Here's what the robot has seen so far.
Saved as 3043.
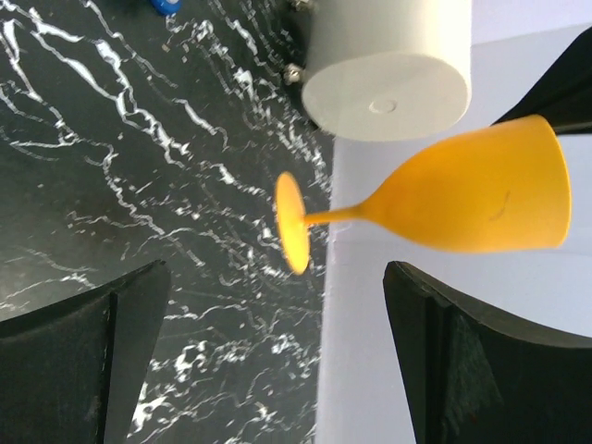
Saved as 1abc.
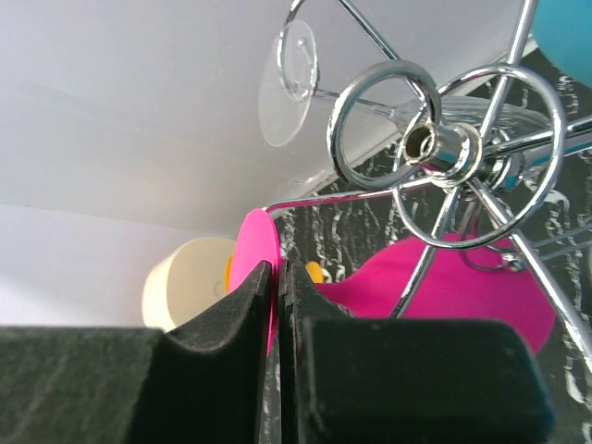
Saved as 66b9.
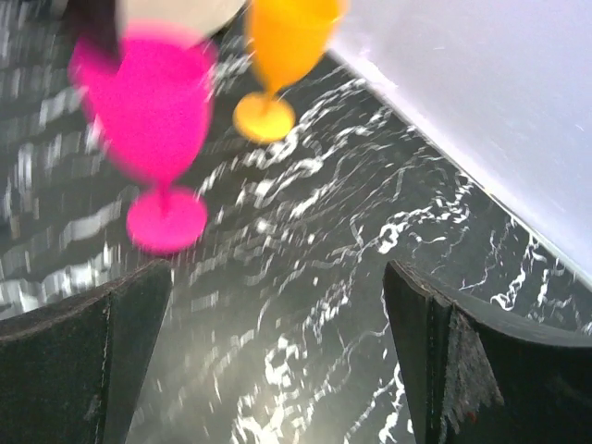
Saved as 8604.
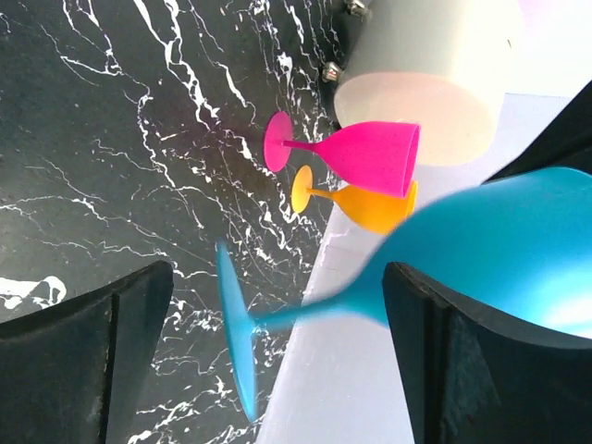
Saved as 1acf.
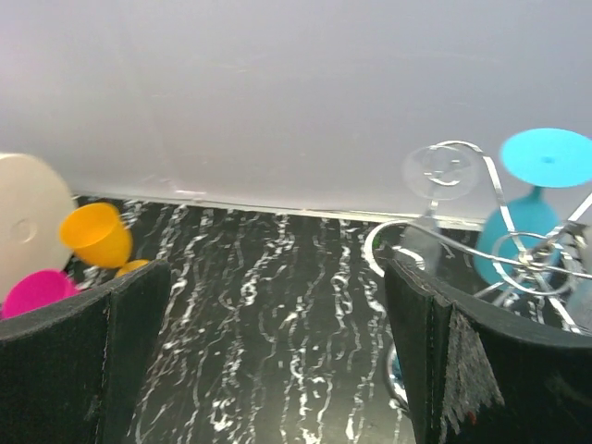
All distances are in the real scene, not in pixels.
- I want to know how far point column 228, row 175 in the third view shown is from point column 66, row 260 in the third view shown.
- about 0.183 metres
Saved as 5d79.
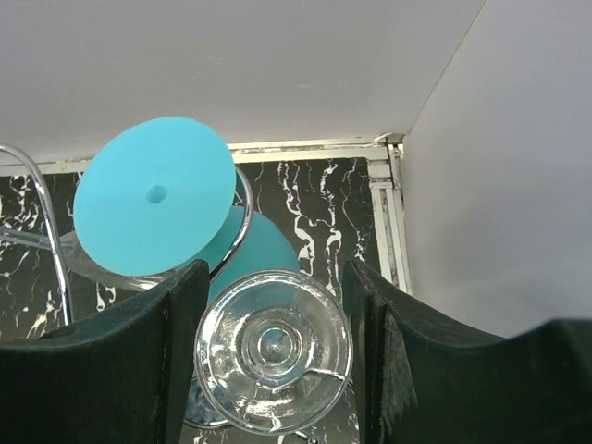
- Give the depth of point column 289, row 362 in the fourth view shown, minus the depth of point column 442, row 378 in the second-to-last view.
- 0.587 metres
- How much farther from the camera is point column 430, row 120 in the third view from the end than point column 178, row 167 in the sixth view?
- 0.353 metres
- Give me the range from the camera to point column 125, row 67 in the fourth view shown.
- about 0.241 metres
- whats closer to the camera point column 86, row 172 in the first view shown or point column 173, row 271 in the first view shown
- point column 86, row 172 in the first view shown
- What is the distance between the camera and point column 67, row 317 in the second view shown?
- about 0.792 metres
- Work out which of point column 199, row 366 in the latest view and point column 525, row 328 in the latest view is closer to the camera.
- point column 199, row 366 in the latest view
